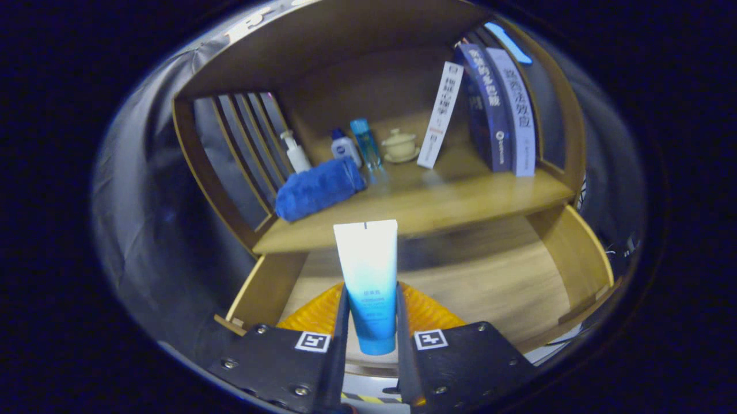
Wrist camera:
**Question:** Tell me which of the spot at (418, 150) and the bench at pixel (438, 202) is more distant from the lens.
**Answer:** Of the spot at (418, 150) and the bench at pixel (438, 202), the more remote from the camera is the spot at (418, 150).

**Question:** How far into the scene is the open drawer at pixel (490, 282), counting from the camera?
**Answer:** From the viewpoint of this photo, the open drawer at pixel (490, 282) is 8.8 inches away.

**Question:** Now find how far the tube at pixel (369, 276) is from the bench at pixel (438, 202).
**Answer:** The vector from the bench at pixel (438, 202) to the tube at pixel (369, 276) has a length of 7.2 inches.

